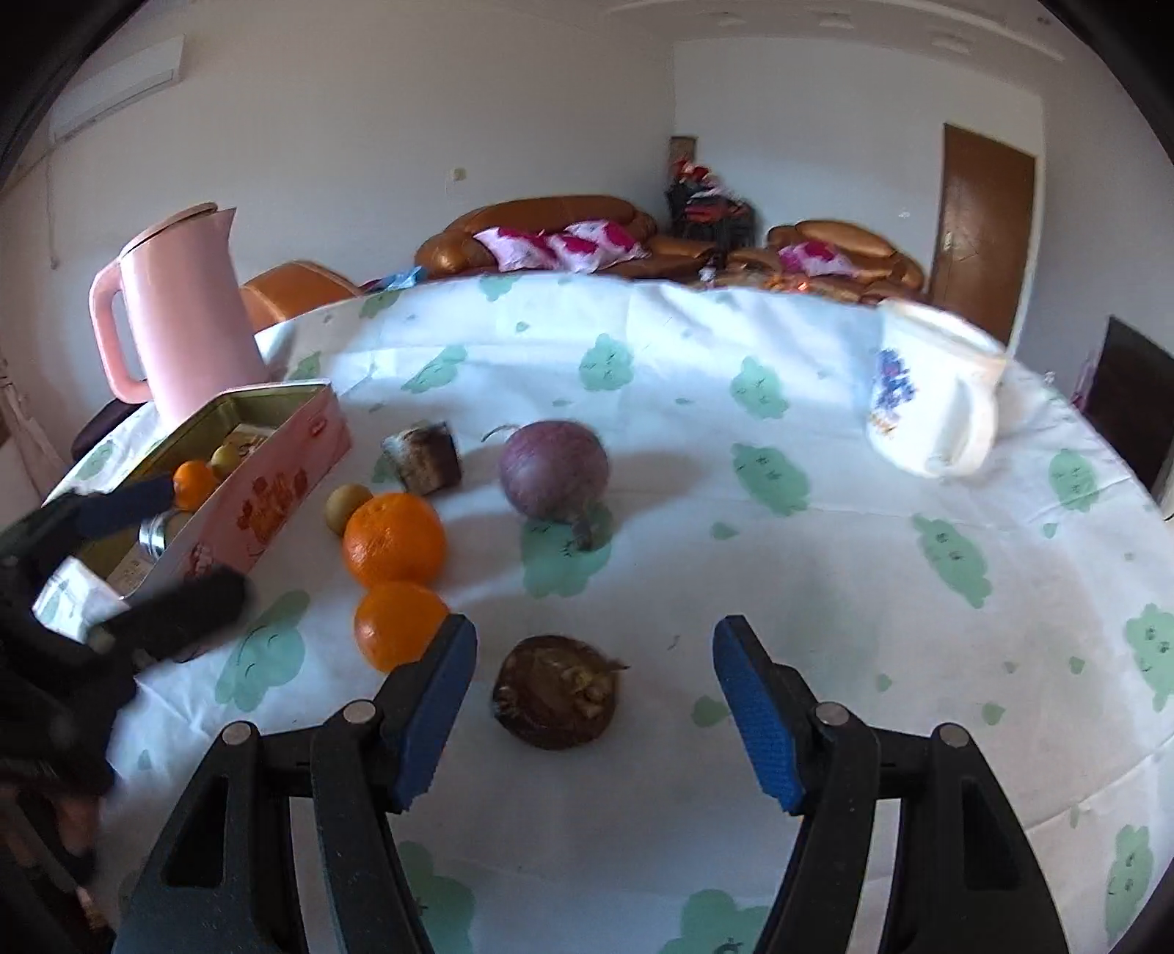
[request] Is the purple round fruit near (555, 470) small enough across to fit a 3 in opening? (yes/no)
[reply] Yes
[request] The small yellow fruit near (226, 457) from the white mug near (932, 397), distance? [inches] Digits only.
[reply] 18.7
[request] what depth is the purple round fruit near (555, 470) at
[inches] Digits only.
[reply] 7.5
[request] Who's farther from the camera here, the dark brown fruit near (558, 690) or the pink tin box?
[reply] pink tin box
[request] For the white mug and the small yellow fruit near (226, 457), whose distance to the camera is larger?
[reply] small yellow fruit
